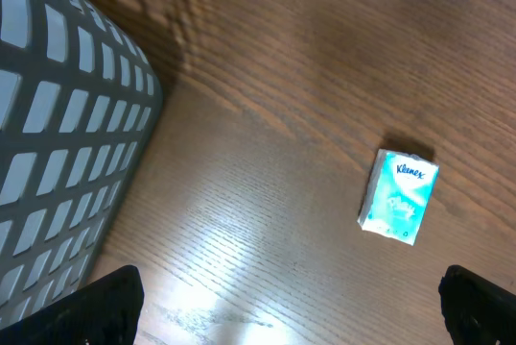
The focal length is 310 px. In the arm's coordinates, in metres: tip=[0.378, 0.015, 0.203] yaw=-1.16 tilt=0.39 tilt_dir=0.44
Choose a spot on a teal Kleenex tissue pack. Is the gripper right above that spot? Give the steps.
Teal Kleenex tissue pack: at (404, 174)
Going straight down, the gripper lands at: (289, 193)
Gap right in the image ~ 0.100 m
Gap up in the image ~ 0.022 m
Image right, in the arm's axes = (cos(yaw), sin(yaw)) = (cos(-1.16), sin(-1.16)) = (0.399, -0.917)
Image up, in the arm's axes = (-sin(yaw), cos(yaw)) = (0.917, 0.399)
Move = gap right * image right + gap up * image up = 0.100 * (0.399, -0.917) + 0.022 * (0.917, 0.399) = (0.060, -0.083) m
Goal = tip + move = (0.378, 0.015) + (0.060, -0.083) = (0.438, -0.068) m
Length of the move = sqrt(0.060**2 + (-0.083)**2) = 0.102 m
Lined up (within 0.02 m)? 0.102 >= 0.02, so no
